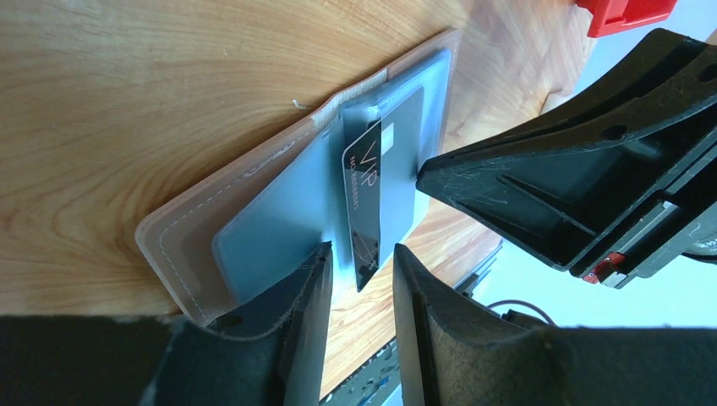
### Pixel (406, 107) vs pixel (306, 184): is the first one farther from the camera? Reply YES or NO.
YES

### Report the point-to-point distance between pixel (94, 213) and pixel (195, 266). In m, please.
0.029m

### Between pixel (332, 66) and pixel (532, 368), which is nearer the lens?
Pixel (532, 368)

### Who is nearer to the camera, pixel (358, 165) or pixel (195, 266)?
Pixel (195, 266)

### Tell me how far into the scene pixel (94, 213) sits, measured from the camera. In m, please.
0.078m

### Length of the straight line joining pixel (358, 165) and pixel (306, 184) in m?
0.020m

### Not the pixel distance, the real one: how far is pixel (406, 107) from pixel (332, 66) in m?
0.037m

